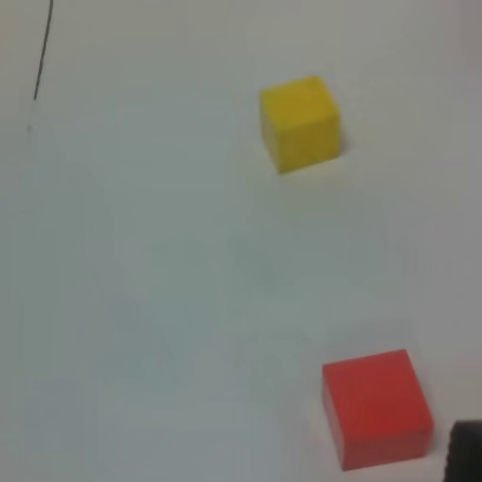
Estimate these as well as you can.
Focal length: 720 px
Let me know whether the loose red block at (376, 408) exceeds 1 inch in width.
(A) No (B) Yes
(B)

